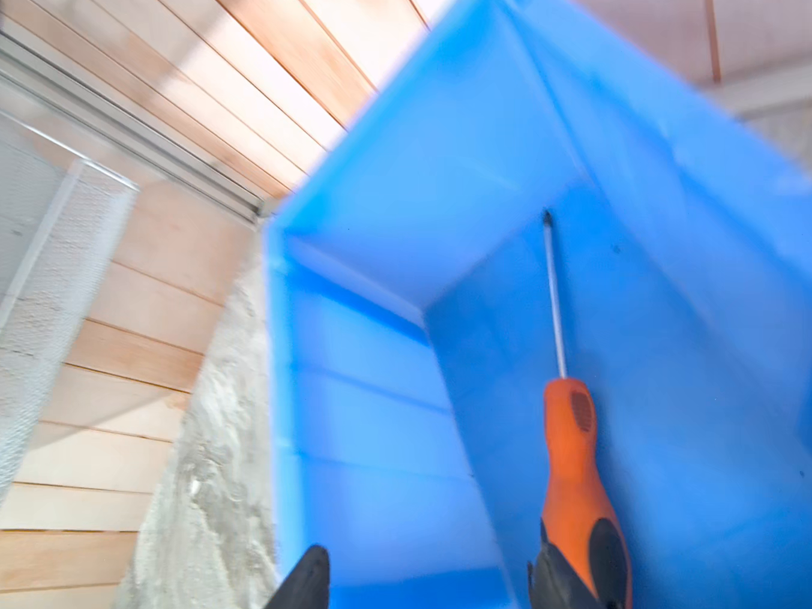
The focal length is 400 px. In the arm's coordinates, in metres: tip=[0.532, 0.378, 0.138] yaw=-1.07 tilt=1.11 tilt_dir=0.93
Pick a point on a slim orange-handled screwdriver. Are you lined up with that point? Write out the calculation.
Slim orange-handled screwdriver: pixel (578, 517)
Going straight down, the gripper lands at: (590, 562)
Gap right in the picture: about 0.005 m, ignoring height (the point only appears left of the landing spot because of the viewpoint)
Gap up in the picture: about 0.015 m
Picture right, in the arm's axes = (cos(yaw), sin(yaw)) = (cos(-1.07), sin(-1.07)) = (0.480, -0.877)
Picture up, in the arm's axes = (-sin(yaw), cos(yaw)) = (0.877, 0.480)
Move = gap right * picture right + gap up * picture up = 0.005 * (0.480, -0.877) + 0.015 * (0.877, 0.480) = (0.016, 0.003) m
Target = tip + move = (0.532, 0.378) + (0.016, 0.003) = (0.548, 0.381) m
Length of the move = sqrt(0.016^2 + 0.003^2) = 0.016 m
Lined up (within 0.02 m)? 0.016 < 0.02, so yes
